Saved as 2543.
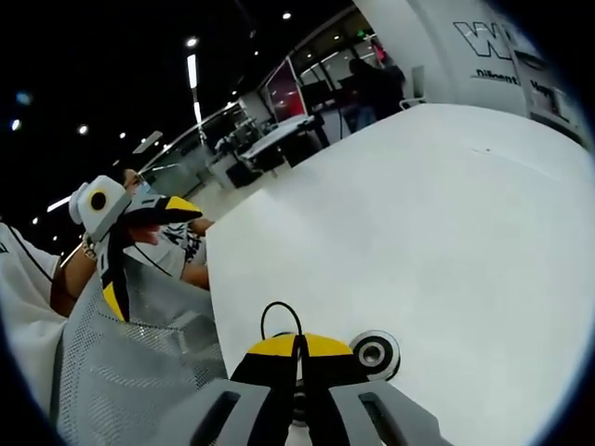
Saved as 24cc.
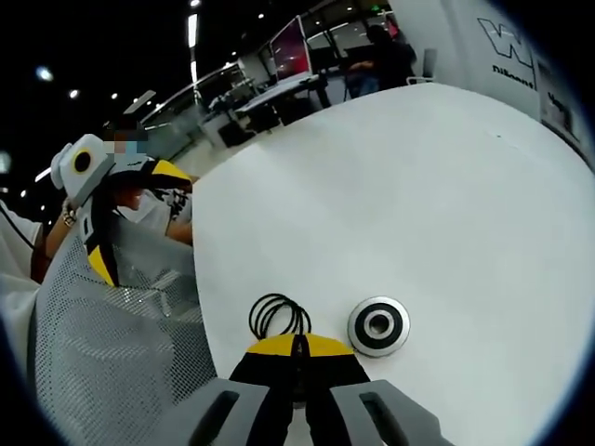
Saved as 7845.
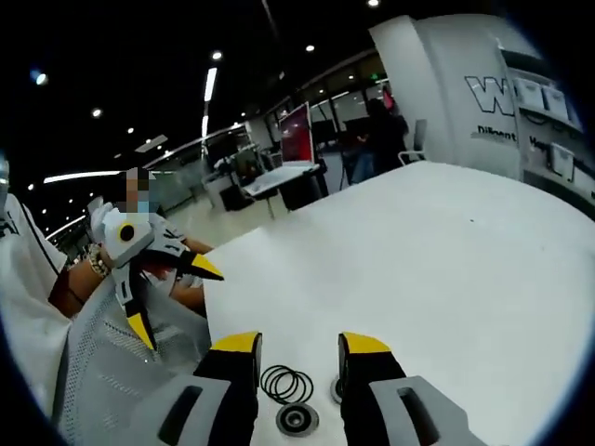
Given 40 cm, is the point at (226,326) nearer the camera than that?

yes

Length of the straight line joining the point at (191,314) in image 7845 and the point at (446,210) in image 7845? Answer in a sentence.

The real-world distance between the point at (191,314) in image 7845 and the point at (446,210) in image 7845 is approximately 62.3 cm.

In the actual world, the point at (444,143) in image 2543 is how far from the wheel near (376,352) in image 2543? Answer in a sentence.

The distance of the point at (444,143) in image 2543 from the wheel near (376,352) in image 2543 is about 45.0 cm.

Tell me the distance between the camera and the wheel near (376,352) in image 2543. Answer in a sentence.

The distance from the camera to the wheel near (376,352) in image 2543 is 11.8 cm.

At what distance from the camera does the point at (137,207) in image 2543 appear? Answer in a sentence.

The image puts the point at (137,207) in image 2543 at a depth of 18.0 cm.

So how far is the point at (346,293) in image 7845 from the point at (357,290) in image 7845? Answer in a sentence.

The point at (357,290) in image 7845 lies at a distance from the point at (346,293) in image 7845 of about 1.8 cm.

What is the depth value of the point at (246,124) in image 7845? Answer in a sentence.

The depth at the point at (246,124) in image 7845 is 421.4 cm.

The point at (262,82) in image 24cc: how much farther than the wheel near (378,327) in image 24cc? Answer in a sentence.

The distance from the camera to the point at (262,82) in image 24cc exceeds that to the wheel near (378,327) in image 24cc by 341.0 cm.

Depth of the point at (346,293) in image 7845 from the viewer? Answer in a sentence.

Along the camera's viewing axis, the point at (346,293) in image 7845 is 29.1 cm out.

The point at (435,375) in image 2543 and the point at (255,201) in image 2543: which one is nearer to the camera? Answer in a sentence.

Weighing the point at (435,375) in image 2543 against the point at (255,201) in image 2543 for camera distance, the nearer is the point at (435,375) in image 2543.

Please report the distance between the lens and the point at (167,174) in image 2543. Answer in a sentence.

Looking through the camera, the point at (167,174) in image 2543 is about 378.4 cm away.

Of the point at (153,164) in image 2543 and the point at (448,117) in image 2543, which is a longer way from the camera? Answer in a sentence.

Of the point at (153,164) in image 2543 and the point at (448,117) in image 2543, the one with the larger depth is the point at (153,164) in image 2543.

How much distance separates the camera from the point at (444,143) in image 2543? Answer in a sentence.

The point at (444,143) in image 2543 has a depth from the camera of 32.0 cm.

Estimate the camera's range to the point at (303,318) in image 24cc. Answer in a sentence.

The z-distance from the camera to the point at (303,318) in image 24cc is 14.8 cm.

